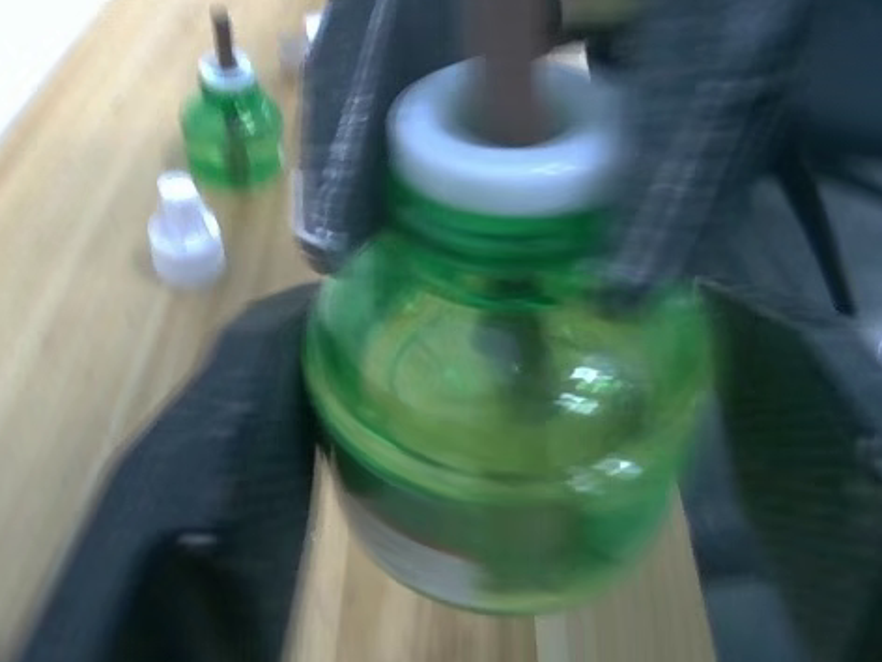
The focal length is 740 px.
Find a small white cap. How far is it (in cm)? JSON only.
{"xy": [184, 234], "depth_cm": 31.5}
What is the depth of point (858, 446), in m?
0.064
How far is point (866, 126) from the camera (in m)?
0.819
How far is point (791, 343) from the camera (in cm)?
7.2
